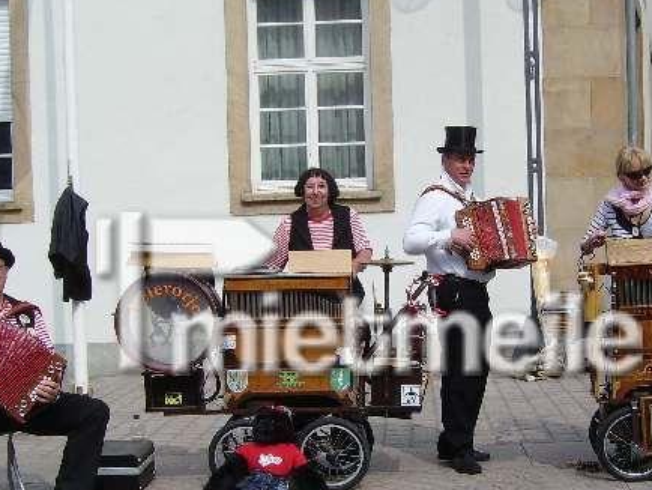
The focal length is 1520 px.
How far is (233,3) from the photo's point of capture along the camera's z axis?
14.2 metres

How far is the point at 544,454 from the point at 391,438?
53.2 inches

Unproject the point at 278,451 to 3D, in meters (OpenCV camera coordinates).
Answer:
(-0.25, 1.10, 8.10)

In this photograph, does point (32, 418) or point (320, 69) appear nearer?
point (32, 418)

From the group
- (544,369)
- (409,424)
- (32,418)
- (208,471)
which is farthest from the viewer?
(544,369)

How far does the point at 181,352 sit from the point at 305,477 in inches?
39.1

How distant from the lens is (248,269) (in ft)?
27.6

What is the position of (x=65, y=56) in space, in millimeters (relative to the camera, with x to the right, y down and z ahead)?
(-2244, -1623, 13202)

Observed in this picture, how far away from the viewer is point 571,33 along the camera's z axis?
13946mm

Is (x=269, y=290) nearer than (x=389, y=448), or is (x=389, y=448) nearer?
(x=269, y=290)

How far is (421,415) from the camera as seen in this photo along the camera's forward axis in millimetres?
11536

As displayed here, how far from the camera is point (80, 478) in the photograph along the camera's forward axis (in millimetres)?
7774

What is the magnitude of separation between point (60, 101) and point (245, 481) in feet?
24.0

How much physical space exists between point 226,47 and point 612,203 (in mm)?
6368

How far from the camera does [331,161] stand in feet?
47.4

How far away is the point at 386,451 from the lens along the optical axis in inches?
384

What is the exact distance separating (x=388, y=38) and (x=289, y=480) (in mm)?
6725

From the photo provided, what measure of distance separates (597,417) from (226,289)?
2239 mm

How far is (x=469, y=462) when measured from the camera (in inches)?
344

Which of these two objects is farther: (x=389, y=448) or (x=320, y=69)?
(x=320, y=69)

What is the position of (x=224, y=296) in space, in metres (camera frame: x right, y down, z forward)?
(-0.55, 0.28, 8.27)

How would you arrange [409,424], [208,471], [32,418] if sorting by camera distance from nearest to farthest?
[32,418] < [208,471] < [409,424]

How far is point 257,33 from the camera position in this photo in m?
14.5
